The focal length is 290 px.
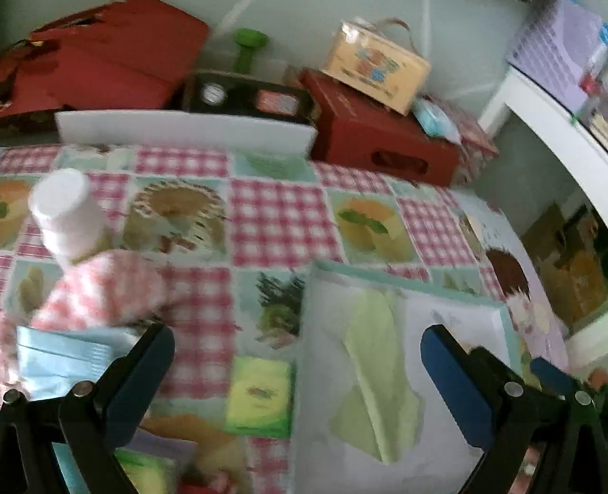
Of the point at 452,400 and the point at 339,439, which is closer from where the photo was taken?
the point at 452,400

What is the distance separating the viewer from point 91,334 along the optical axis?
137 mm

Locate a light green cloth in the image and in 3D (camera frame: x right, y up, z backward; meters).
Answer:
[375,368], at (0.066, -0.112, -0.248)

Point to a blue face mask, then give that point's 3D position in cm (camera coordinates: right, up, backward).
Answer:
(58, 357), at (-14.6, -6.7, -12.0)

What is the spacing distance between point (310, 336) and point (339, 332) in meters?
0.03

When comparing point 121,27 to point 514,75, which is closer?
point 121,27

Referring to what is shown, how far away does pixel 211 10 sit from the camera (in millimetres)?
447

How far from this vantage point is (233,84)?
0.35 m

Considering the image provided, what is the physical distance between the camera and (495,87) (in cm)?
67.9

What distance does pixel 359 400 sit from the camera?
23.4 centimetres

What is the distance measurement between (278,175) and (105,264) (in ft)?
0.85

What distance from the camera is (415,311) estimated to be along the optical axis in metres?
0.31

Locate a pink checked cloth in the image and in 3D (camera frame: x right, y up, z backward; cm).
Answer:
(101, 292), at (-12.6, -2.9, -15.0)

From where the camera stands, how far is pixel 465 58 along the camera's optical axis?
0.60 meters

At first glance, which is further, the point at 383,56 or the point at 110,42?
the point at 383,56

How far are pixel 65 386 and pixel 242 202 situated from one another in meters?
0.26

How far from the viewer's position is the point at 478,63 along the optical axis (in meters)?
0.61

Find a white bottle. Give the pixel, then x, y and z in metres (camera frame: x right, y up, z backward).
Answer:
(63, 211), at (-0.160, 0.023, -0.146)

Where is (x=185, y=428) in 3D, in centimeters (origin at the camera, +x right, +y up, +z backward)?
(-9.0, -14.0, -18.0)

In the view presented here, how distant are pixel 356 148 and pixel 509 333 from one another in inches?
15.40

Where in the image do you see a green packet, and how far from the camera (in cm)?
(258,397), 19.4 cm

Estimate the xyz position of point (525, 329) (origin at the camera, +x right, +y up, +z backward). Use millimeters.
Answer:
(357, -133, -357)
